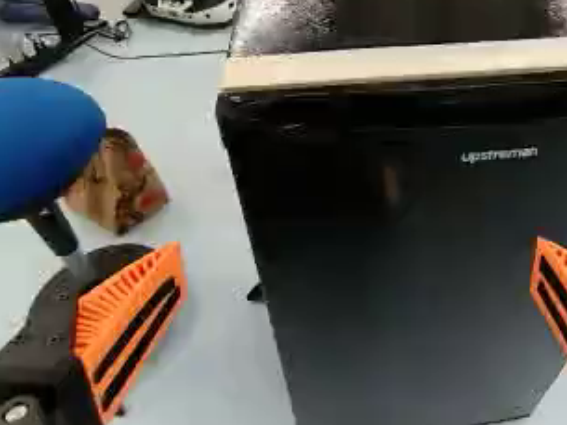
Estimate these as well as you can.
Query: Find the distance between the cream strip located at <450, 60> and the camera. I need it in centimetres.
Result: 35.4 cm
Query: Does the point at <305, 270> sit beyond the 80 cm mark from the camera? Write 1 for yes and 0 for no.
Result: 0
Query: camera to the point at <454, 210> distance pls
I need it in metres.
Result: 0.408 m
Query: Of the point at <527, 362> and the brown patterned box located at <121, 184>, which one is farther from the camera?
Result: The brown patterned box located at <121, 184>
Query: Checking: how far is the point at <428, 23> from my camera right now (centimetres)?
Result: 40.3 cm
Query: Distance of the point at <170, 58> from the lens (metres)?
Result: 2.055 m
